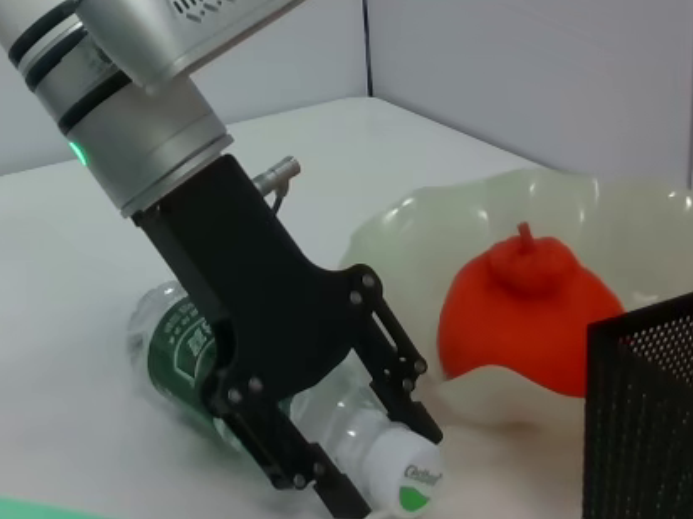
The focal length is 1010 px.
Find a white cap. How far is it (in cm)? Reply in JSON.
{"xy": [403, 464], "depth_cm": 39.3}
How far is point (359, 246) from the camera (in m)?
0.56
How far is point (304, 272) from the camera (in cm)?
39.2
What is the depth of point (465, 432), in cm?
47.5
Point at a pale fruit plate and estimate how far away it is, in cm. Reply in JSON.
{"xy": [645, 235], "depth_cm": 56.5}
